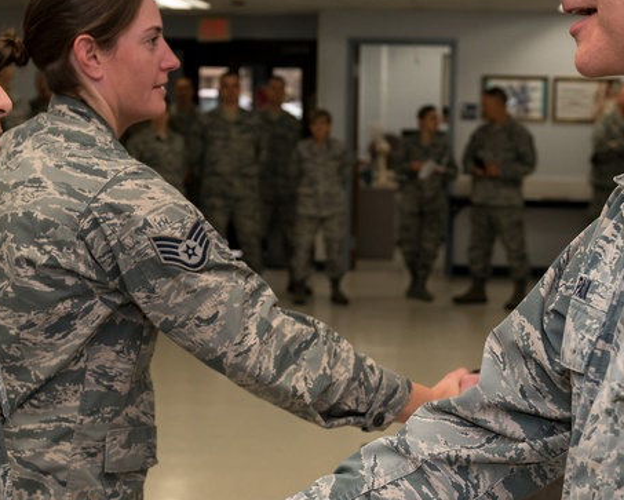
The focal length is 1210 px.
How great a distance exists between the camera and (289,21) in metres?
14.7

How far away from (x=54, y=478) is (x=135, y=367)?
24 centimetres

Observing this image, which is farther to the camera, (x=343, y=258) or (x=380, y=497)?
(x=343, y=258)

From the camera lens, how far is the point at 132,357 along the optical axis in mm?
2173

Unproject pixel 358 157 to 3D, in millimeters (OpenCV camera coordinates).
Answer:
(542, -1063, 14073)

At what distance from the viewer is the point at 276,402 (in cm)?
223

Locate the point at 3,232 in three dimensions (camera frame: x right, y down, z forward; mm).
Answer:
(-536, -31, 2118)

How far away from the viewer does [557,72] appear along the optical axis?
13.3 meters

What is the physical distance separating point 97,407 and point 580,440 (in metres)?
1.05

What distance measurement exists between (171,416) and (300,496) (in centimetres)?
465

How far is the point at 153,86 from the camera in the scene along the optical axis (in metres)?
2.40

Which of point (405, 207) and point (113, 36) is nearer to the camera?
point (113, 36)

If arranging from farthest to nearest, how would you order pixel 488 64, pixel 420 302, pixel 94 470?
pixel 488 64
pixel 420 302
pixel 94 470

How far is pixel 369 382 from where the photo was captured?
2277 millimetres

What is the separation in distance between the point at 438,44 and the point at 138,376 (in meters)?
11.7

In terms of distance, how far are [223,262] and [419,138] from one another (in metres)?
9.68

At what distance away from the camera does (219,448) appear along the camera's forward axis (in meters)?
5.61

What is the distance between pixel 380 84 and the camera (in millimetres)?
14006

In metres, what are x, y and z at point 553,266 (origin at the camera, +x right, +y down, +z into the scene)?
(0.32, 0.02, 1.60)

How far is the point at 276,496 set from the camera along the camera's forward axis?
482cm

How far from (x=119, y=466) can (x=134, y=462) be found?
0.04 metres

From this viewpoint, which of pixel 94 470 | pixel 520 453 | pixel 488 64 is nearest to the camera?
pixel 520 453

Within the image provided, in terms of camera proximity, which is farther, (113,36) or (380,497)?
(113,36)
